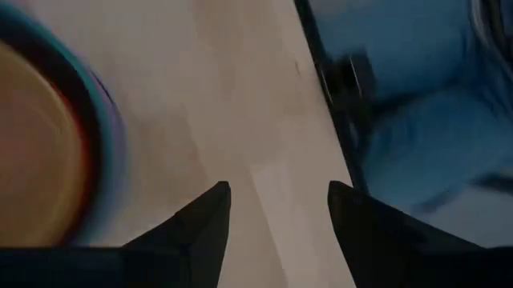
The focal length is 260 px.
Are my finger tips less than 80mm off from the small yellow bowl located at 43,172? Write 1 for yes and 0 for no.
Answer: 0
